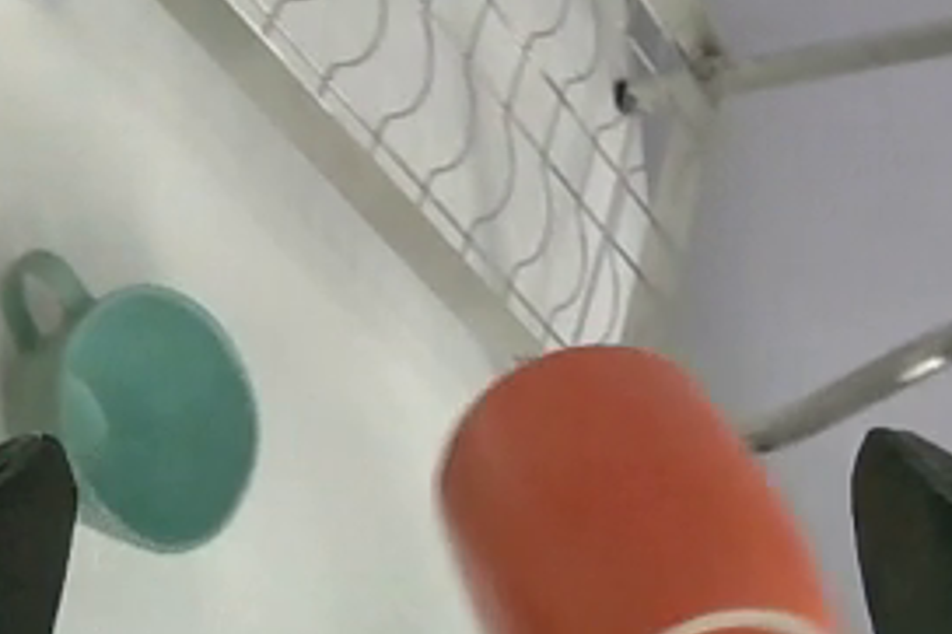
[request] Does the green-lined mug at pixel x=138, y=380 measure over 0.07 m across? (yes/no)
[reply] yes
[request] Say whether the orange mug at pixel x=635, y=562 appears up or down from the green-lined mug at pixel x=138, y=380 in the image.
[reply] down
[request] left or right: which way must the green-lined mug at pixel x=138, y=380 shift to be centred horizontally in the frame?
[reply] right
